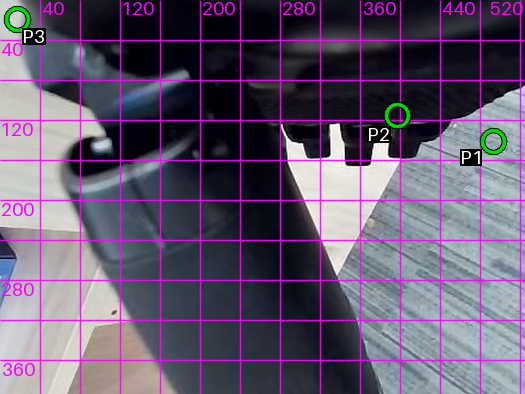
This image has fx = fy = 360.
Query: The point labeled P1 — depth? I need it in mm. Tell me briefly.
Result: 522 mm.
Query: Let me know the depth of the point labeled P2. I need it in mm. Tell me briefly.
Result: I'd say 74 mm.
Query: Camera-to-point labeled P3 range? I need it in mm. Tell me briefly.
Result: Roughly 188 mm from the viewpoint.
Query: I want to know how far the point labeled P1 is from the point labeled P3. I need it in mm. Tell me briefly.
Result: Around 581 mm.
